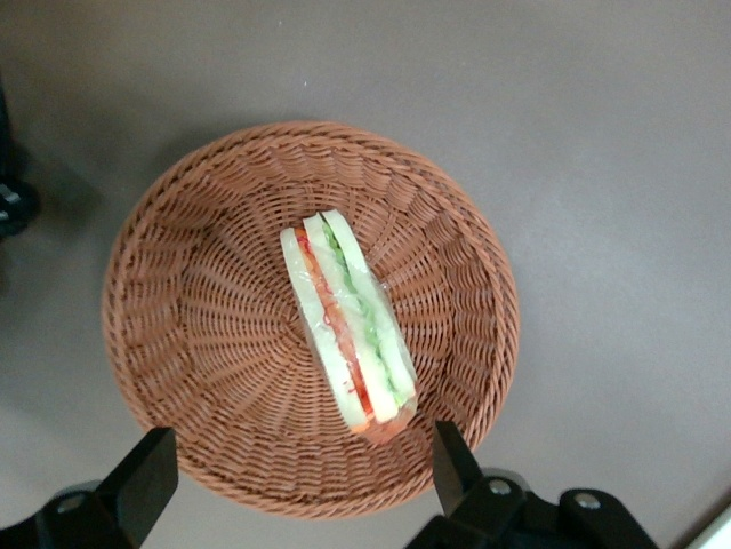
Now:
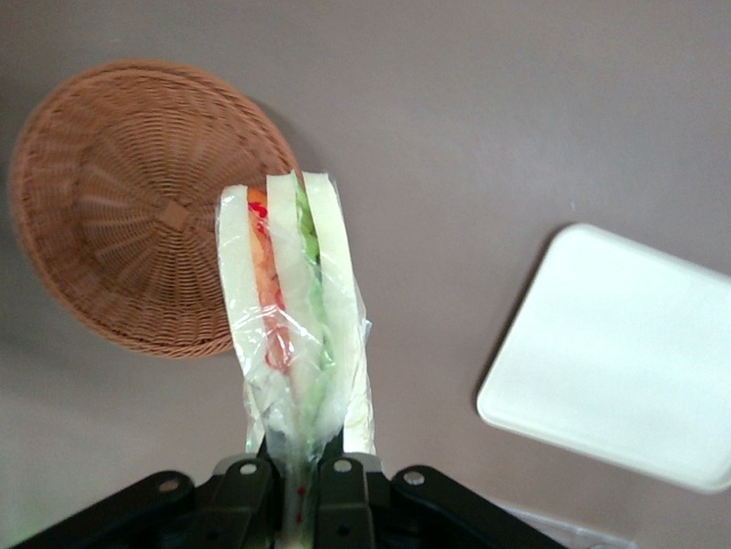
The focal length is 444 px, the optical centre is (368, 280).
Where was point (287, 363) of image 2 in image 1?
moved
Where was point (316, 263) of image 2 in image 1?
moved
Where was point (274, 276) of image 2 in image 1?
moved
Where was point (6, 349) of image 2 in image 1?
[25, 423]
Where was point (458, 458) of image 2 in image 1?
out of view
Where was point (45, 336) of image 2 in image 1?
[82, 420]
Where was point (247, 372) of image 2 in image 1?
moved
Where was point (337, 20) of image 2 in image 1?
[603, 133]
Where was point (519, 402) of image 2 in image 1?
out of view
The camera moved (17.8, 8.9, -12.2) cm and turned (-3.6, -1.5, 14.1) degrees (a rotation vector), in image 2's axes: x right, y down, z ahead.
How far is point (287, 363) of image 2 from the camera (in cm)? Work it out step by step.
Match in image 1: it moved, so can't triangulate
Depth by eye ~ 12.9 cm
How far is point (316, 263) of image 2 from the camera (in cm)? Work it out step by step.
Match in image 1: it moved, so can't triangulate
Depth by eye ~ 13.7 cm
